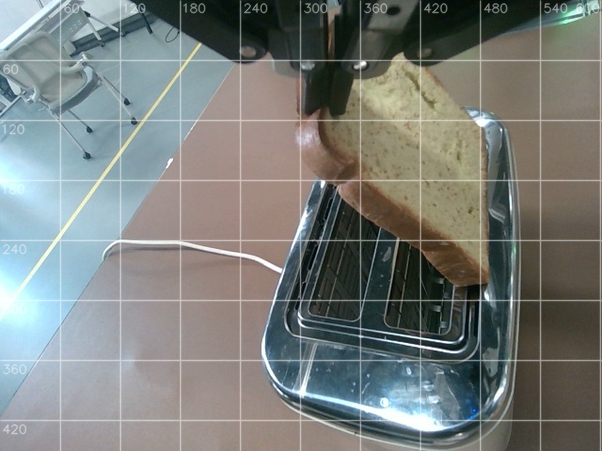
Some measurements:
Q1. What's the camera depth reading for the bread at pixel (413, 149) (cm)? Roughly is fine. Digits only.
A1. 19

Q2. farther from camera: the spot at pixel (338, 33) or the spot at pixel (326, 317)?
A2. spot at pixel (326, 317)

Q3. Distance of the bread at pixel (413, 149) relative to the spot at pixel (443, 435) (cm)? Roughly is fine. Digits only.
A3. 14

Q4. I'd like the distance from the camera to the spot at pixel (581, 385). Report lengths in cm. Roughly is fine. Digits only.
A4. 30

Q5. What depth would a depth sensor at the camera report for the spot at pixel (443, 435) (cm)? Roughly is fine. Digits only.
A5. 18

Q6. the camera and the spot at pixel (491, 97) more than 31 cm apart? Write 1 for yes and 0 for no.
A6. 1

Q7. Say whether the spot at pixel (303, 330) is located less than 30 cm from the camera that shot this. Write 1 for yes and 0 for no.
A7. 1

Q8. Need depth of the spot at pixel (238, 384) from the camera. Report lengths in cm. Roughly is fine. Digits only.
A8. 44

